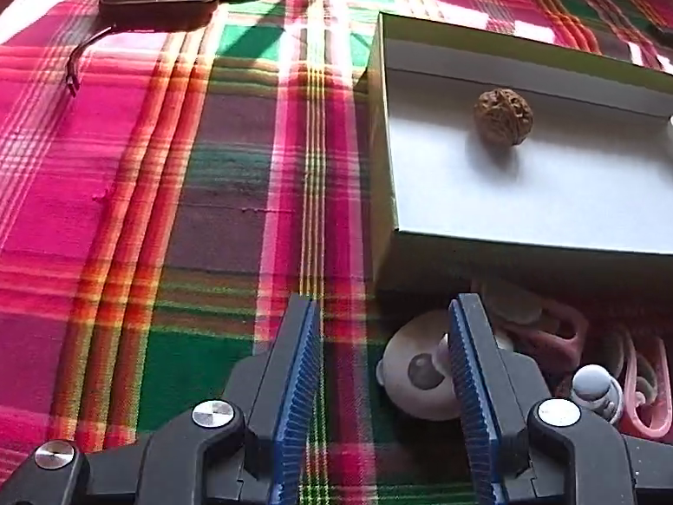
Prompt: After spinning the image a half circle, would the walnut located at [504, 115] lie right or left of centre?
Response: left

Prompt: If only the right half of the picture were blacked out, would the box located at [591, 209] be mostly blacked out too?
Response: yes

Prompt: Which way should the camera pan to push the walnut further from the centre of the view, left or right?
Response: left

